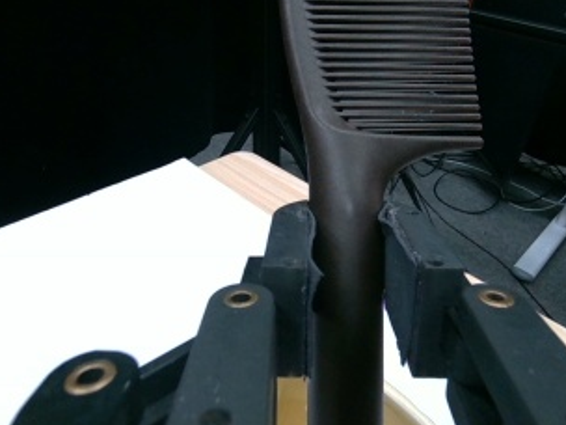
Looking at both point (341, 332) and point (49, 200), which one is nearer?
point (341, 332)

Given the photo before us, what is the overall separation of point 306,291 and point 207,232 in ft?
1.119

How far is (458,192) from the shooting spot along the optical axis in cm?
161.0

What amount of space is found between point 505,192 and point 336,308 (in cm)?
177.0

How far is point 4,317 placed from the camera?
32.2cm

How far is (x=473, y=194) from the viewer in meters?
1.603

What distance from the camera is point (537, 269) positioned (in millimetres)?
1224

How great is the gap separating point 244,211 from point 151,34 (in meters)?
0.631

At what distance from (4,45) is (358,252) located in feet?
2.705

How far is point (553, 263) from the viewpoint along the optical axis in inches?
50.60

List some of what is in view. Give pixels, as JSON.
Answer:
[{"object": "dark brown comb", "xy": [347, 185]}]

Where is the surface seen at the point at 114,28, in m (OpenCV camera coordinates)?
(-0.329, -0.360, 0.815)

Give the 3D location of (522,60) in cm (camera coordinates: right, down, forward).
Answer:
(76.3, -48.5, 123.1)

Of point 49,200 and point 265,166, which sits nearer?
point 265,166

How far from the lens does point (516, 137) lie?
1.316 meters

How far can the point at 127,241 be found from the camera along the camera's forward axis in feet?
1.287

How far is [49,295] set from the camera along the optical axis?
33.9 centimetres
